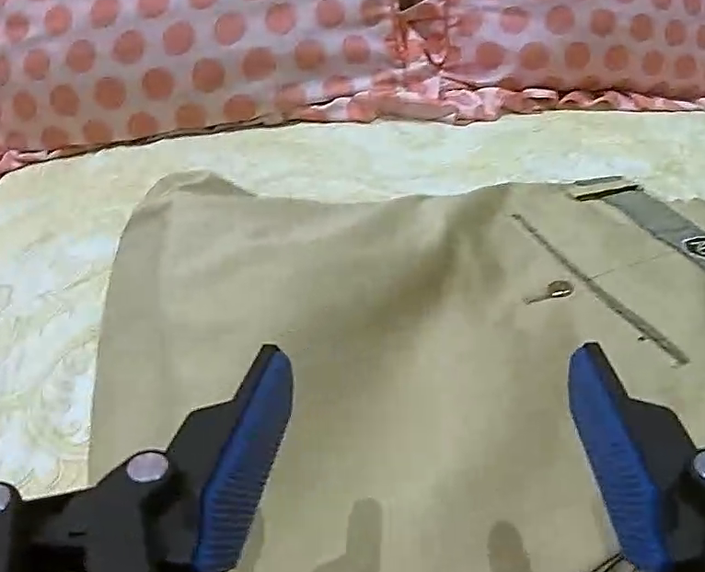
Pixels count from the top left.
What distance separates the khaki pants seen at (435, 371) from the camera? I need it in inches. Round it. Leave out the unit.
8
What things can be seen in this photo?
A khaki garment lies on a patterned pale yellow sheet near polka-dot fabric with ruffled edges, with two gripper fingers in front.
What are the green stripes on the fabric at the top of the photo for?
The fabric at the top has no green stripes; it has pinkish-orange polka dots.
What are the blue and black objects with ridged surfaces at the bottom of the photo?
They are the two fingers of a gripper.
